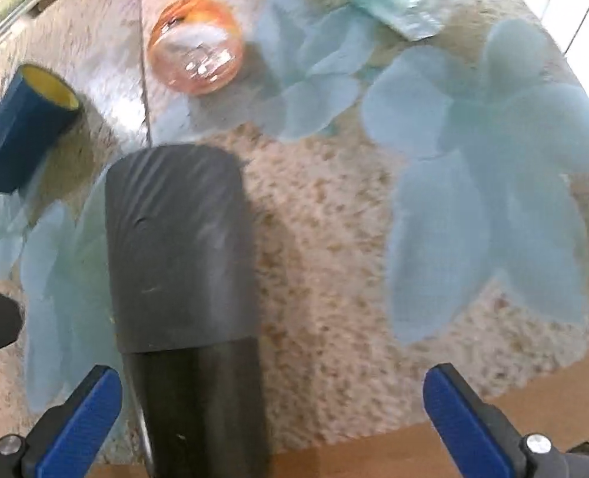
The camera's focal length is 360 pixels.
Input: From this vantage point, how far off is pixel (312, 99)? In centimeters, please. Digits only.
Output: 22.7
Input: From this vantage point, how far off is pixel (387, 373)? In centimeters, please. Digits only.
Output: 18.6
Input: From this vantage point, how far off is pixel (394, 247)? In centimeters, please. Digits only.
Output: 19.8
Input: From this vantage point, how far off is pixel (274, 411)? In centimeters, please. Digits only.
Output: 19.5
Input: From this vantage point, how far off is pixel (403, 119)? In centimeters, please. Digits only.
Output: 21.1
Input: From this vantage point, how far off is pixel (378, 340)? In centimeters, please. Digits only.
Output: 19.1
